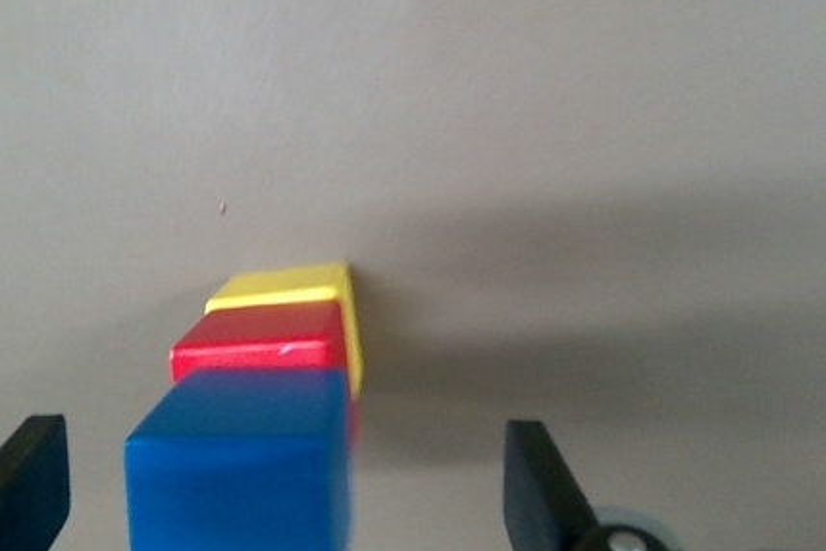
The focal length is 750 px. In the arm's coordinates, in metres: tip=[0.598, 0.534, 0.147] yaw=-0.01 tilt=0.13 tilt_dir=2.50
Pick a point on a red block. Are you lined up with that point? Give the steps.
Red block: at (262, 338)
Going straight down, the gripper lands at: (301, 422)
Error right in the image ~ -0.019 m
Error up in the image ~ 0.008 m
Image right, in the arm's axes = (cos(yaw), sin(yaw)) = (cos(-0.01), sin(-0.01)) = (1.000, -0.010)
Image up, in the arm's axes = (-sin(yaw), cos(yaw)) = (0.010, 1.000)
Move = error right * image right + error up * image up = -0.019 * (1.000, -0.010) + 0.008 * (0.010, 1.000) = (-0.019, 0.008) m
New position = tip + move = (0.598, 0.534) + (-0.019, 0.008) = (0.579, 0.542) m
Distance to move = sqrt((-0.019)**2 + 0.008**2) = 0.021 m
Lined up (within 0.02 m)? 0.021 >= 0.02, so no
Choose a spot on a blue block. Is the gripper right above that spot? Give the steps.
Blue block: at (237, 494)
Going straight down, the gripper lands at: (301, 422)
Error right in the image ~ -0.014 m
Error up in the image ~ -0.013 m
Image right, in the arm's axes = (cos(yaw), sin(yaw)) = (cos(-0.01), sin(-0.01)) = (1.000, -0.010)
Image up, in the arm's axes = (-sin(yaw), cos(yaw)) = (0.010, 1.000)
Move = error right * image right + error up * image up = -0.014 * (1.000, -0.010) + (-0.013) * (0.010, 1.000) = (-0.014, -0.013) m
New position = tip + move = (0.598, 0.534) + (-0.014, -0.013) = (0.584, 0.521) m
Distance to move = sqrt((-0.014)**2 + (-0.013)**2) = 0.019 m
Lined up (within 0.02 m)? 0.019 < 0.02, so yes
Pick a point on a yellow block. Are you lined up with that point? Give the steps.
Yellow block: at (287, 284)
Going straight down, the gripper lands at: (301, 422)
Error right in the image ~ -0.023 m
Error up in the image ~ 0.011 m
Image right, in the arm's axes = (cos(yaw), sin(yaw)) = (cos(-0.01), sin(-0.01)) = (1.000, -0.010)
Image up, in the arm's axes = (-sin(yaw), cos(yaw)) = (0.010, 1.000)
Move = error right * image right + error up * image up = -0.023 * (1.000, -0.010) + 0.011 * (0.010, 1.000) = (-0.023, 0.011) m
New position = tip + move = (0.598, 0.534) + (-0.023, 0.011) = (0.575, 0.545) m
Distance to move = sqrt((-0.023)**2 + 0.011**2) = 0.025 m
Lined up (within 0.02 m)? 0.025 >= 0.02, so no
